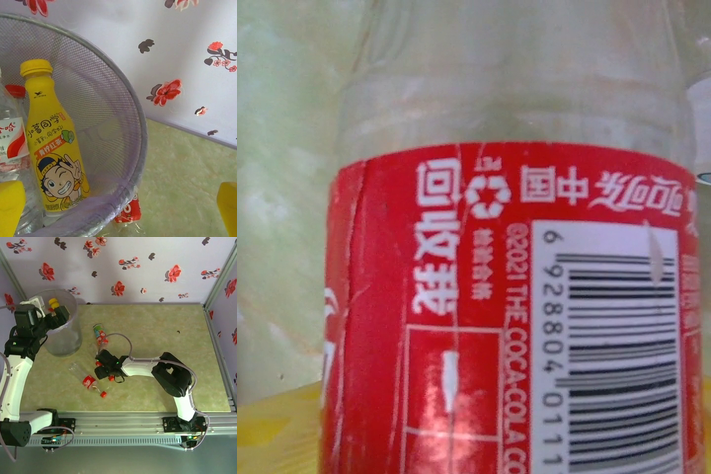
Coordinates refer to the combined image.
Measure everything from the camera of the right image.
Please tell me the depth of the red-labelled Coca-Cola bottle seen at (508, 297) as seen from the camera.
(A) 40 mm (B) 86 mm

(A)

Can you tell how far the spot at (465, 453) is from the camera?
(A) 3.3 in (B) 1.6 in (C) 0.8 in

(B)

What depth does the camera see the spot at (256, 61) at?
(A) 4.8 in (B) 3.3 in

(A)

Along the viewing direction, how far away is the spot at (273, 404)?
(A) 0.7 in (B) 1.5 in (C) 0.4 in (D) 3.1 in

(D)

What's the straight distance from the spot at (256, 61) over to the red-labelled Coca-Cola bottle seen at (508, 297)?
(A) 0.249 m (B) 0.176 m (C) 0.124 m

(C)

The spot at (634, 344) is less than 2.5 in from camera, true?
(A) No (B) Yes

(B)

